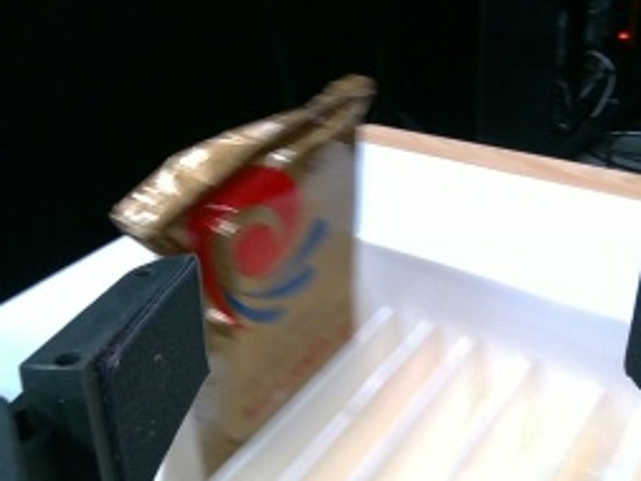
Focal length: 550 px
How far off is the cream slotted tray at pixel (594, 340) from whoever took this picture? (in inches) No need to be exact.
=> 8 inches.
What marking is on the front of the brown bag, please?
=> A red and blue swirl design
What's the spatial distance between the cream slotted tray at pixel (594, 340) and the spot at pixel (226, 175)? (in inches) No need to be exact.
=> 6 inches.
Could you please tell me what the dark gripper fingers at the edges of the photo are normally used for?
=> They are normally used for grasping and holding objects so they can be picked up or moved.
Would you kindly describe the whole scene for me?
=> A shiny brown bag stands upright at the side of a white, open-topped container with raised ridges along its bottom. Dark gripper fingers show at the left and right edges. The background is mostly black, with some cables and a small red light at the upper right.
